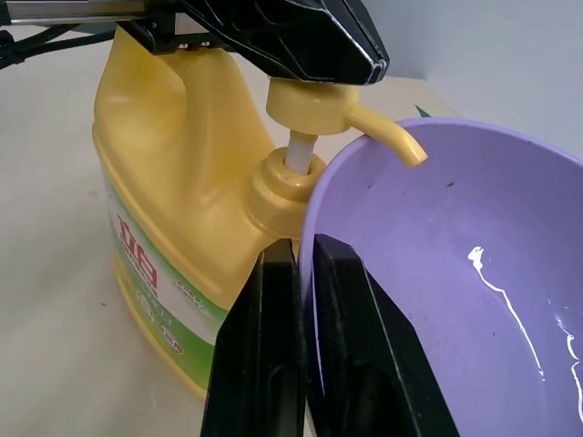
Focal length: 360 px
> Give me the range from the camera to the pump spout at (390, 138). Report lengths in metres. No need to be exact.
Approximately 0.09 metres.
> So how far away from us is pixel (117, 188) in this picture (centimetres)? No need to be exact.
Approximately 17 centimetres.
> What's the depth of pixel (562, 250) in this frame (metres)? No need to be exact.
Approximately 0.14 metres.
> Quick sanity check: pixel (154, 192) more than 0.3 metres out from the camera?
No.
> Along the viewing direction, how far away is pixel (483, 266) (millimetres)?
Approximately 143 millimetres.
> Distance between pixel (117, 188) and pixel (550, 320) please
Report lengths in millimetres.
Approximately 195 millimetres.
